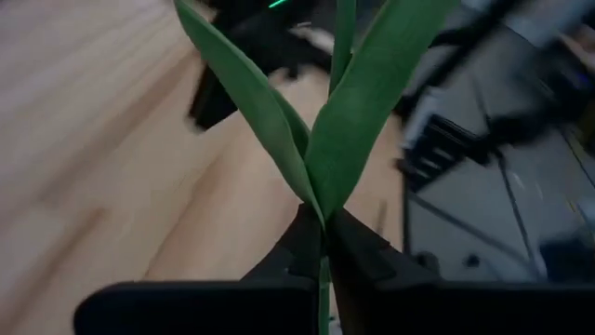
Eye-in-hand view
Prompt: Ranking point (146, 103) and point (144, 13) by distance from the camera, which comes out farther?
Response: That would be point (144, 13).

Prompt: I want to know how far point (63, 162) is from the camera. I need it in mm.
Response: Its depth is about 348 mm.

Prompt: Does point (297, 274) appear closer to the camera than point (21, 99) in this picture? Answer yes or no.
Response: Yes

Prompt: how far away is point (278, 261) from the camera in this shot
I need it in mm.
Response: Depth: 66 mm.

